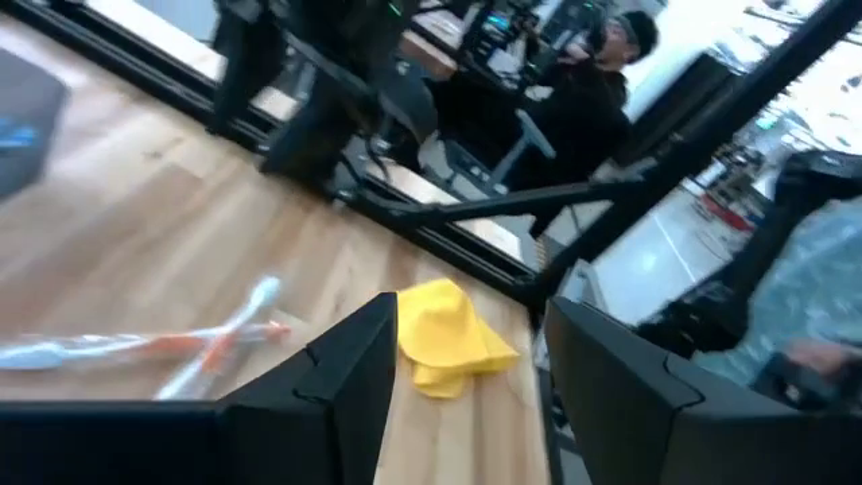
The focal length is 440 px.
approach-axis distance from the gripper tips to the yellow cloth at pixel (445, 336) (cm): 30.6
